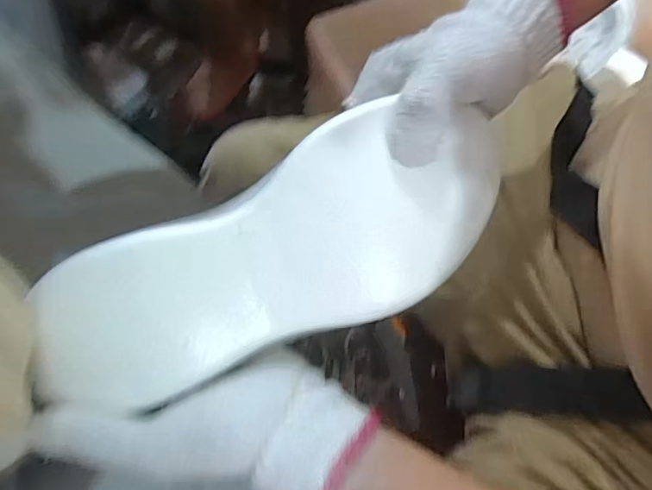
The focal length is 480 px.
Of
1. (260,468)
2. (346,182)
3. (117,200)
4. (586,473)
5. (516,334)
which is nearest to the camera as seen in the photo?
(260,468)

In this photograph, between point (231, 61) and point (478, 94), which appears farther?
point (231, 61)

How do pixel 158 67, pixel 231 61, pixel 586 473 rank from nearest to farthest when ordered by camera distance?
pixel 586 473 → pixel 231 61 → pixel 158 67

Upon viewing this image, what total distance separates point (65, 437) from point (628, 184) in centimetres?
32.5

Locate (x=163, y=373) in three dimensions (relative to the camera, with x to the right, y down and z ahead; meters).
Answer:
(-0.088, 0.070, 0.260)

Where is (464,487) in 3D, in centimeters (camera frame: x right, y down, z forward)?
(7.1, 12.5, 24.8)

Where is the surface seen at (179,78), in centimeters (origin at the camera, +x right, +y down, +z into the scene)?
(-37.6, -42.7, 123.8)

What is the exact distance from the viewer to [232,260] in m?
0.264

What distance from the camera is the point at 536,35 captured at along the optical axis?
290mm

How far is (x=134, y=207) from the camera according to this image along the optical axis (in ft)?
1.777

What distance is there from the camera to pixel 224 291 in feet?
0.868

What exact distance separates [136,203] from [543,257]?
0.421m

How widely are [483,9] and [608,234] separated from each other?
0.511 feet

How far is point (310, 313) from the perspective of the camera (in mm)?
271

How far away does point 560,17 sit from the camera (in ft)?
0.964

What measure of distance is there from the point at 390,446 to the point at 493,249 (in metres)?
0.190

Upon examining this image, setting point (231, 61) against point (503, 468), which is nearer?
point (503, 468)

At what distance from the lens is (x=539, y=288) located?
0.354 m

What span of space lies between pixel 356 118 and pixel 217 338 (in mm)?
144

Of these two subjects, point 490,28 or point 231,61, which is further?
point 231,61

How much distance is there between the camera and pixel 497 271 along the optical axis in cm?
38.3

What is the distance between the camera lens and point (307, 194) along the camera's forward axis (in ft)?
0.879

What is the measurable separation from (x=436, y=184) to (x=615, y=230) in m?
0.110
